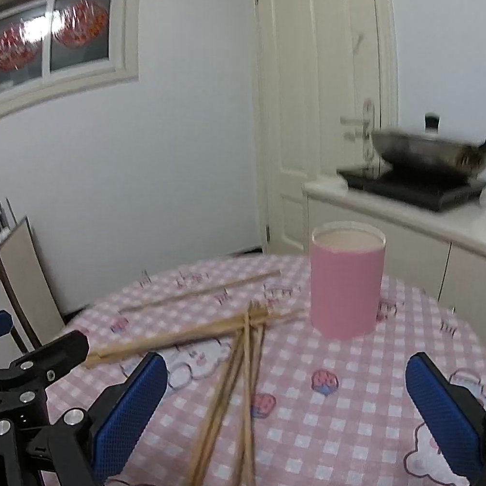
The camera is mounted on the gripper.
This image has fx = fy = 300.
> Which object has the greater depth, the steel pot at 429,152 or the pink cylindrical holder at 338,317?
It would be the steel pot.
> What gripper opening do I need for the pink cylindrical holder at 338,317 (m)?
Approximately 0.075m.
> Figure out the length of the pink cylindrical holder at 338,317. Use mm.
close to 134mm
